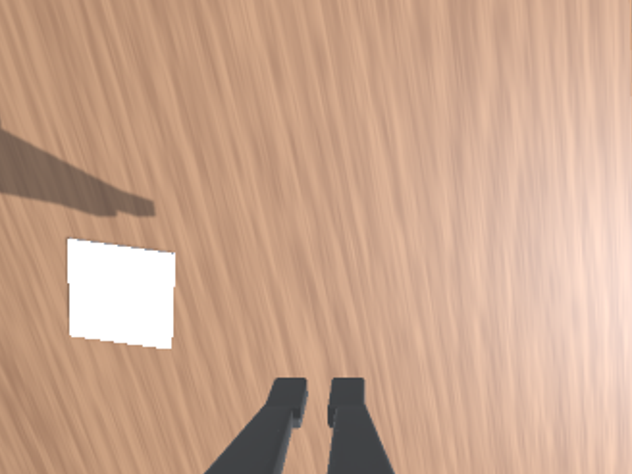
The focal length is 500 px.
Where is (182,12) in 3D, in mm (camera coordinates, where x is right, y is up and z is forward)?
(-58, 98, 242)

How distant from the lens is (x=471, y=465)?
10.68 inches

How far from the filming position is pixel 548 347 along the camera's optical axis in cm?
25.3

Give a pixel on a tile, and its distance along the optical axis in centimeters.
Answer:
(120, 293), 27.0 centimeters

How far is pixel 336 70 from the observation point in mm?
239

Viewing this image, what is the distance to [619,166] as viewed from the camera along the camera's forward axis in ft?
0.761

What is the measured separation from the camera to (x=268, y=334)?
0.268 meters

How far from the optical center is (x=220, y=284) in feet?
0.871

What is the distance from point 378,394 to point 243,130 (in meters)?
0.153

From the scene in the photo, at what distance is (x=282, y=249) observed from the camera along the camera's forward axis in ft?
0.848

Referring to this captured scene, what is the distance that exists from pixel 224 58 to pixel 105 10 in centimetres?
5.5

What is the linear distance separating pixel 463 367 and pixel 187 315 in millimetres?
149

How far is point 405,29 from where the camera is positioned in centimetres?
23.2

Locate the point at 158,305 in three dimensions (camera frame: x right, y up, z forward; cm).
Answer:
(-8.0, -3.6, 26.9)
